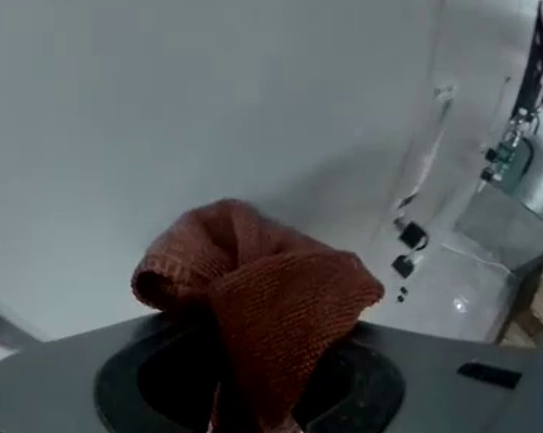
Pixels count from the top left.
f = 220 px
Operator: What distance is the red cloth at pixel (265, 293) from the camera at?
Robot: 3.2 inches.
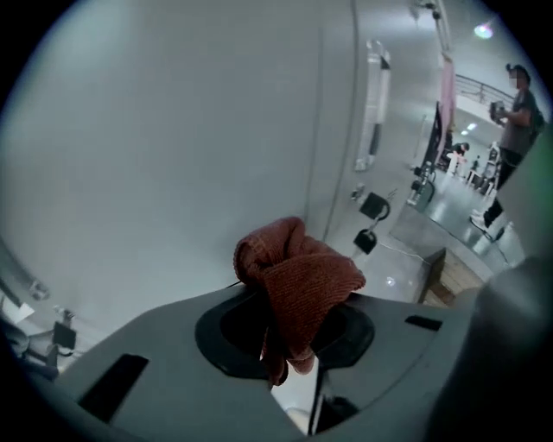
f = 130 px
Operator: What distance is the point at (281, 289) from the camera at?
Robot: 3.1 inches.
